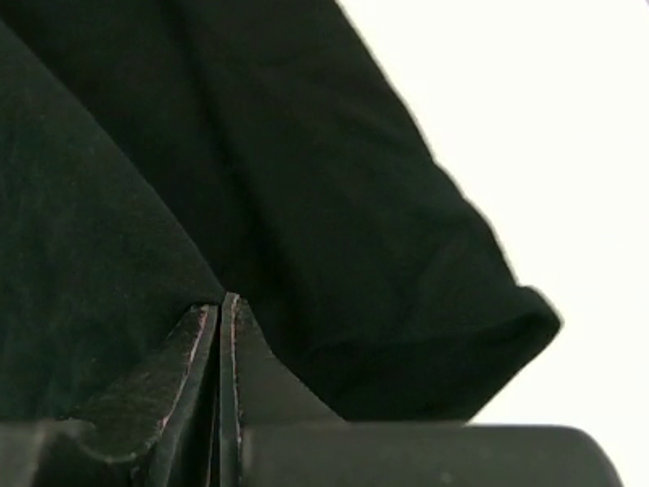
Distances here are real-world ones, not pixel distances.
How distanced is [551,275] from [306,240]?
0.137 meters

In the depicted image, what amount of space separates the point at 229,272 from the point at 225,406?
202mm

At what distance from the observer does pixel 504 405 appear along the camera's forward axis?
1.052ft

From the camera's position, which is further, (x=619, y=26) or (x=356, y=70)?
(x=619, y=26)

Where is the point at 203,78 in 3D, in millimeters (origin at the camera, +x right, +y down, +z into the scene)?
(-58, -78, 297)

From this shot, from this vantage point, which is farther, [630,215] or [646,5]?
[646,5]

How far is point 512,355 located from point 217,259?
141 millimetres

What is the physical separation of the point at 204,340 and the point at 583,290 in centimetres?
28.3

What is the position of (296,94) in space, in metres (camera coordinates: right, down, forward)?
(-0.014, -0.072, 0.307)

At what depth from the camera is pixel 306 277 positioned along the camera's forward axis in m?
0.284

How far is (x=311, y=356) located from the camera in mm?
275

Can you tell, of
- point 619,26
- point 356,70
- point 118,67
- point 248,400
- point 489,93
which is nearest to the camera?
point 248,400

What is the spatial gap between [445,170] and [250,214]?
0.106 meters

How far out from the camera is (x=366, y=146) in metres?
0.312

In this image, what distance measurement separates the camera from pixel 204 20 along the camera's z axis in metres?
0.302

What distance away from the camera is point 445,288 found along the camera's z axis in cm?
29.3

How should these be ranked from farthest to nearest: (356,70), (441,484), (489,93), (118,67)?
1. (489,93)
2. (356,70)
3. (118,67)
4. (441,484)

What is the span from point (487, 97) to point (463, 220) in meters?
0.084

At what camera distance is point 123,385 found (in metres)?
0.089

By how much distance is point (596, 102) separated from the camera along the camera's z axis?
0.376 meters

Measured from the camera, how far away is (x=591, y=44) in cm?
38.4

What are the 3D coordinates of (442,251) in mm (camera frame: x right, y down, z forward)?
(54, 4, 301)

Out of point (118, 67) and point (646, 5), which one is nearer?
point (118, 67)
